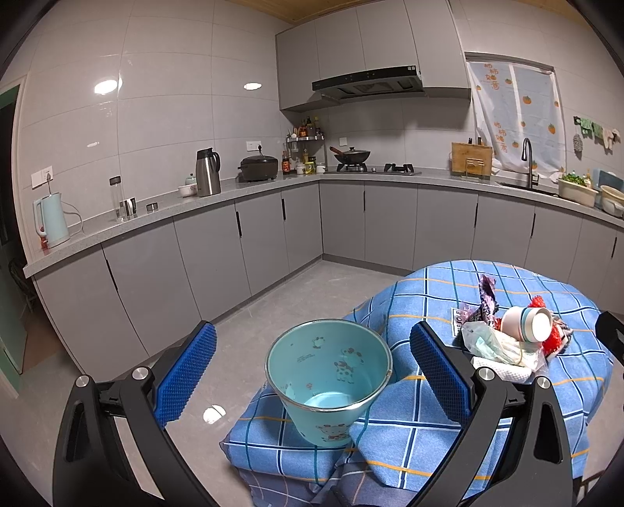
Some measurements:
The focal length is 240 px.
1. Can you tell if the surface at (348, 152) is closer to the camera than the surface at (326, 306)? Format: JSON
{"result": false}
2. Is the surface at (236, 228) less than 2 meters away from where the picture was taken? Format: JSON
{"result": true}
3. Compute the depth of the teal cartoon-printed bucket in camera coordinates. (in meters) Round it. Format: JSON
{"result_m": 0.5}
